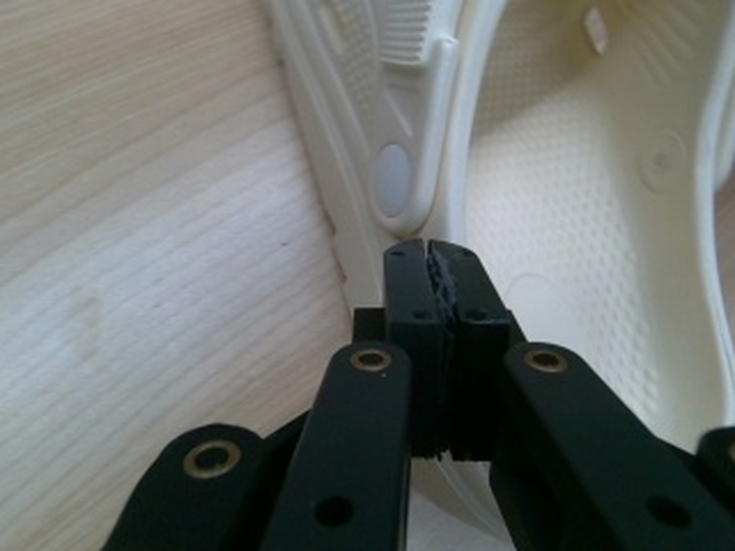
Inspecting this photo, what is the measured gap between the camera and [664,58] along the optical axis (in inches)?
5.74

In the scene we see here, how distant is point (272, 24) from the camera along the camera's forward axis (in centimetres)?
17.0

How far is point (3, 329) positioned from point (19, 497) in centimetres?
4.3

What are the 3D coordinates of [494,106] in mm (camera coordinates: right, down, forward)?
(46, -61, 180)

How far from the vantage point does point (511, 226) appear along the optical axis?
0.548ft

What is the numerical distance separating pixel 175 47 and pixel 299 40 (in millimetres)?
43

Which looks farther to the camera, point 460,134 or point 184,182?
point 184,182

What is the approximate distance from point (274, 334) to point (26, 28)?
122 mm

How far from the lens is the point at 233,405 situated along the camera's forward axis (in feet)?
0.47

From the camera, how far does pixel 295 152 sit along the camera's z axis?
0.17m

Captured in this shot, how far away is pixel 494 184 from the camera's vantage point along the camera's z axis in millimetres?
172

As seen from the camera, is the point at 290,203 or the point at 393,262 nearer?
the point at 393,262

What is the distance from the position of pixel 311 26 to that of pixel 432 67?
0.230 ft

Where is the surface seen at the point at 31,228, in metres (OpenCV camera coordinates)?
(-0.095, -0.013, 0.142)

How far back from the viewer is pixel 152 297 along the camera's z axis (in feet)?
0.47

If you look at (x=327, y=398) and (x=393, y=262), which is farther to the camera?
(x=393, y=262)

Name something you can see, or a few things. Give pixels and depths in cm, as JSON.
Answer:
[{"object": "strap rivet", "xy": [391, 180], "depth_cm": 11.5}]

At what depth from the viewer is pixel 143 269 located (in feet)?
0.48
